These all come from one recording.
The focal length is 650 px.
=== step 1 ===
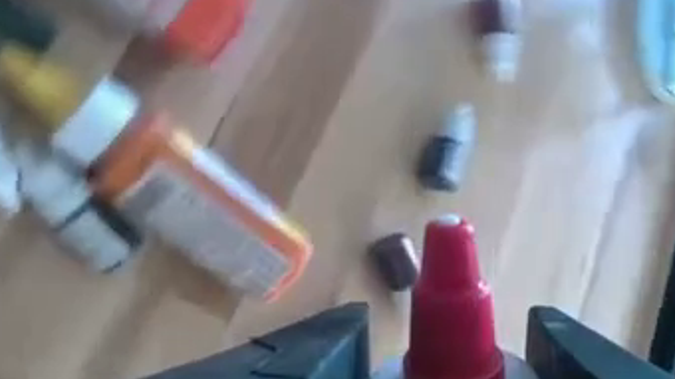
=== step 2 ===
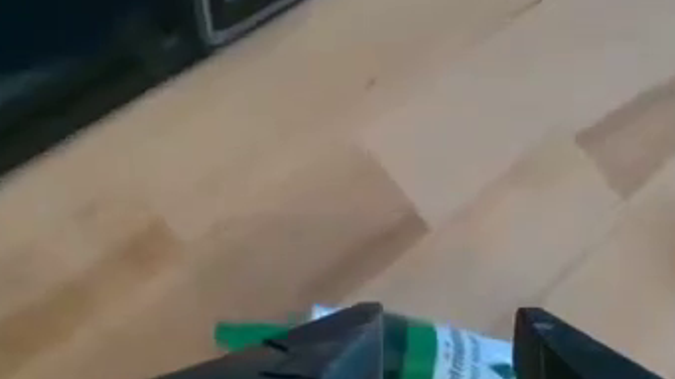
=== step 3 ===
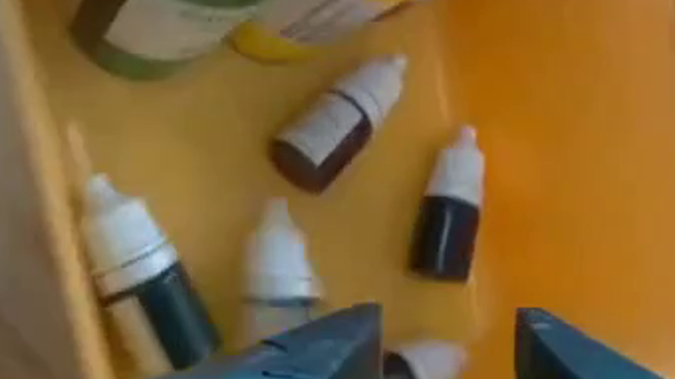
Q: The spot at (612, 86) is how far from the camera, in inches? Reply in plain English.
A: Looking through the camera, the spot at (612, 86) is about 6.5 inches away.
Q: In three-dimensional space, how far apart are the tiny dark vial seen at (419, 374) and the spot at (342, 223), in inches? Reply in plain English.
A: The direct distance between the tiny dark vial seen at (419, 374) and the spot at (342, 223) works out to 1.9 inches.
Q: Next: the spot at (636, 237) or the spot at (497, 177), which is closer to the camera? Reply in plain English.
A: In this photo, of the spot at (636, 237) and the spot at (497, 177), the one closer to the camera is the spot at (636, 237).
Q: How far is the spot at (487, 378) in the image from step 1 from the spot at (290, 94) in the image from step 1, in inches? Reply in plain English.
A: Taking depth into account, the spot at (487, 378) in the image from step 1 and the spot at (290, 94) in the image from step 1 are 8.6 inches apart.
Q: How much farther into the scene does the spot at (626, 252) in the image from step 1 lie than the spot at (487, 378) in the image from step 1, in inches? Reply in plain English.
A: The distance from the camera to the spot at (626, 252) in the image from step 1 minus the distance to the spot at (487, 378) in the image from step 1 comes out to 14.0 inches.
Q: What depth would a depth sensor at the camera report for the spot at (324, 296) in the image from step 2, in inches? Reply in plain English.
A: In camera coordinates, the spot at (324, 296) in the image from step 2 has a depth of 8.2 inches.
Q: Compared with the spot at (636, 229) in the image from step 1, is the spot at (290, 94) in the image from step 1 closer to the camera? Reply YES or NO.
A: YES
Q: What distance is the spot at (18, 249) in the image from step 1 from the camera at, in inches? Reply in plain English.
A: The camera is separated from the spot at (18, 249) in the image from step 1 by 8.8 inches.
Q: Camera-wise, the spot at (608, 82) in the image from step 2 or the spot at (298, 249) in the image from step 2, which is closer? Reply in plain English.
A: Of the spot at (298, 249) in the image from step 2 and the spot at (608, 82) in the image from step 2, the one nearer the lens is the spot at (298, 249) in the image from step 2.
